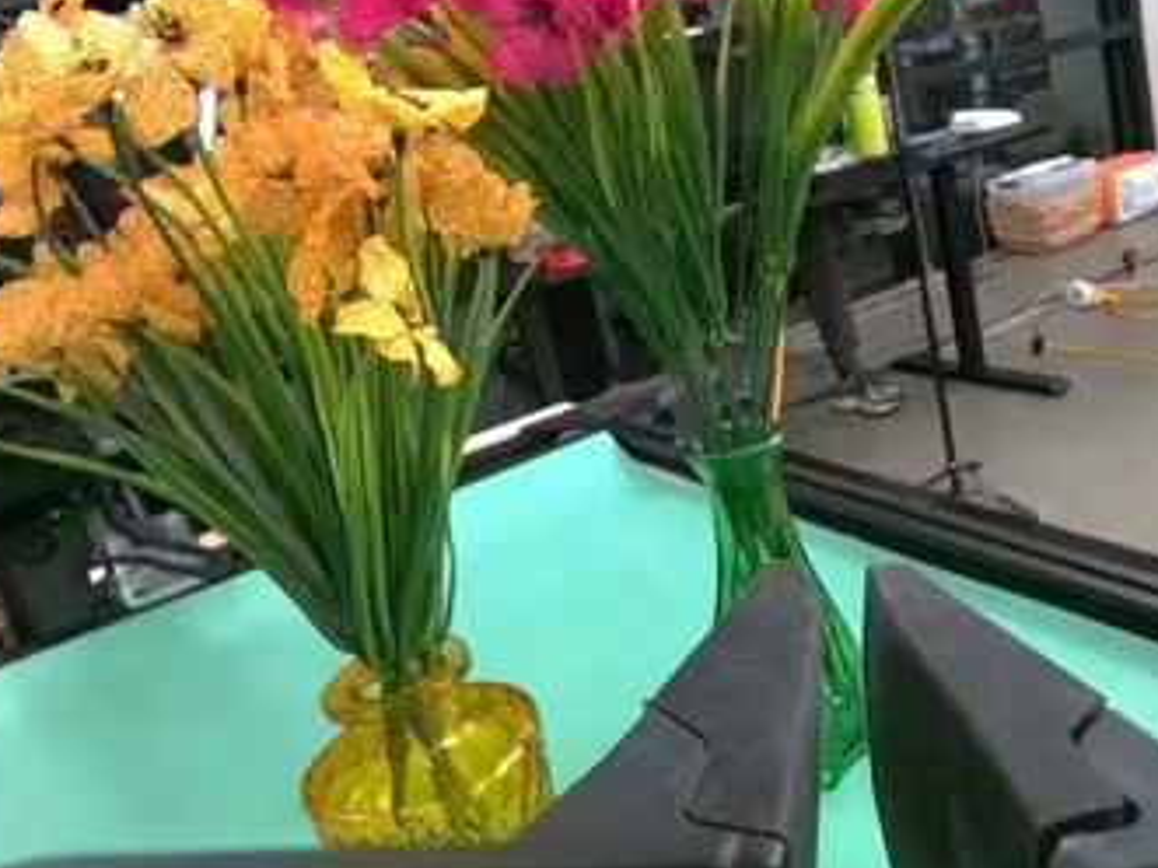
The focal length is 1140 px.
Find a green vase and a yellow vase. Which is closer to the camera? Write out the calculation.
Green vase: at (743, 474), depth ≈ 39.2 cm
Yellow vase: at (432, 778), depth ≈ 32.6 cm
Compare the depths: 32.6 < 39.2
Closer: yellow vase
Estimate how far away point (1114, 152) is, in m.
4.806
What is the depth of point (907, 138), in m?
3.156
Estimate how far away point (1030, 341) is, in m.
3.711
